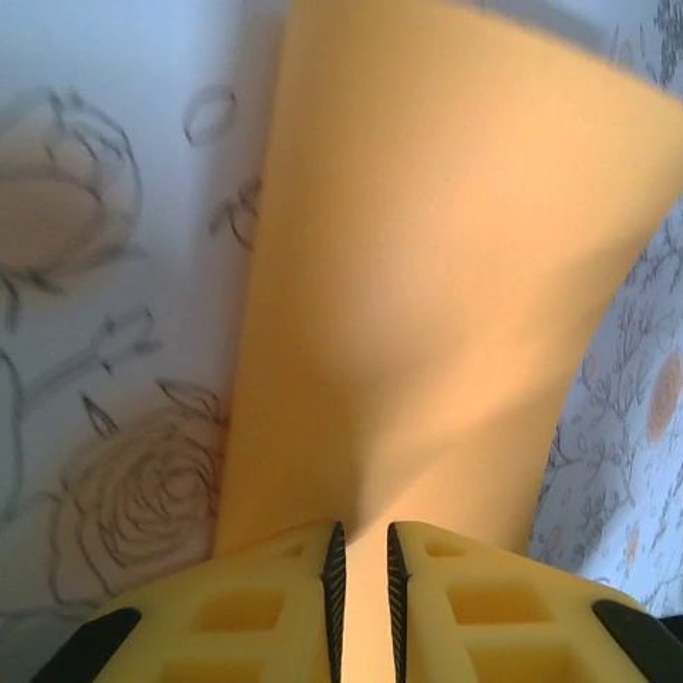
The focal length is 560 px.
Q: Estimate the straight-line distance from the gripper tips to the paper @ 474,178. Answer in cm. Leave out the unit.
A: 6.3
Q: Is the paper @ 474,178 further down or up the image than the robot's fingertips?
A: up
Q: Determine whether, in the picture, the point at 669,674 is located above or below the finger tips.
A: below
